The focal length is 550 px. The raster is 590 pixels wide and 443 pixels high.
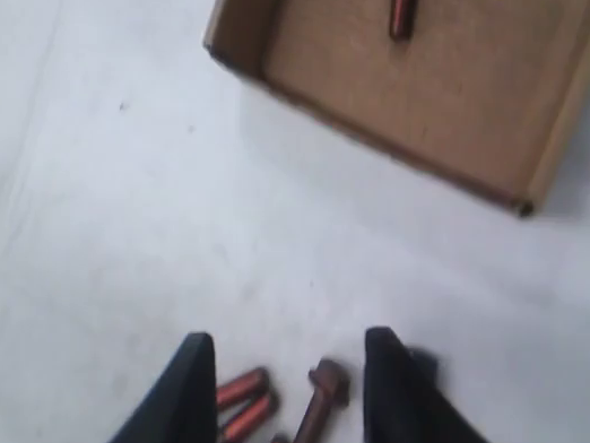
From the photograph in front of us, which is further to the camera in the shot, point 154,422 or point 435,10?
point 435,10

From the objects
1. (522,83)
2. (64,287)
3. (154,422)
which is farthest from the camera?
(64,287)

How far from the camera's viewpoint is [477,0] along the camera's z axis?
210mm

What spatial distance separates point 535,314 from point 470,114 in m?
0.077

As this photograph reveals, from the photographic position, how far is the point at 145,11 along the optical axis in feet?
0.910

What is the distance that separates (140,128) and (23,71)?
8.4 cm

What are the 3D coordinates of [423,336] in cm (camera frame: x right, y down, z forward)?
(5.0, 4.5, 21.9)

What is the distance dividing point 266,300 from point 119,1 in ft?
0.558

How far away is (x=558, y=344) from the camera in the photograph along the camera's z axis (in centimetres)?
20.1

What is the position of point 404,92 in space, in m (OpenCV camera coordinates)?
(0.043, -0.051, 0.218)

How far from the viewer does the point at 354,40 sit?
0.745 ft

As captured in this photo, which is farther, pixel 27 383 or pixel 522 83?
pixel 27 383

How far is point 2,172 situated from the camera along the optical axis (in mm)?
303

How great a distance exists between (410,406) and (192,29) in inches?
8.82

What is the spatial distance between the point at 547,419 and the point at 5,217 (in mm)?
273

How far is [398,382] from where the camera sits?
9.8 cm

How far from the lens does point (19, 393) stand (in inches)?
11.36

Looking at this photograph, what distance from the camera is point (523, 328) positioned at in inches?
8.13

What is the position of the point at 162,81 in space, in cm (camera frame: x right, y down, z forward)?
(-6.5, -6.9, 27.2)

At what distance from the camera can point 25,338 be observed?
11.41 inches

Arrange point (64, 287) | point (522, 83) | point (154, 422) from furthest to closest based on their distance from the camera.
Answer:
point (64, 287)
point (522, 83)
point (154, 422)

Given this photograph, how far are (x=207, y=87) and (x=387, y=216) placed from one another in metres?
0.106
